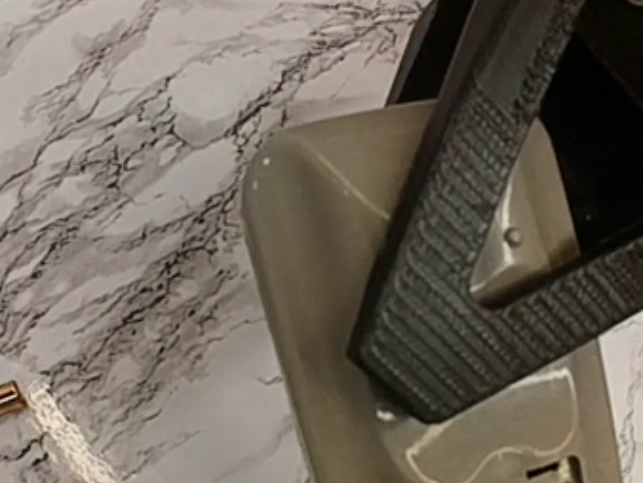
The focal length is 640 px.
Q: From the camera's point of view, which is nearer: pixel (368, 175) or pixel (206, 4)? Return JSON.
A: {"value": "pixel (368, 175)"}
Q: Does pixel (305, 250) fall at a range of less than 10 centimetres from the camera? Return JSON.
A: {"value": true}
Q: Estimate the camera's range to pixel (626, 0). Use cm. Return JSON.
A: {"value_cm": 7.7}
Q: What distance is pixel (371, 474) from the camera at? Use cm. Return JSON.
A: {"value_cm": 8.1}
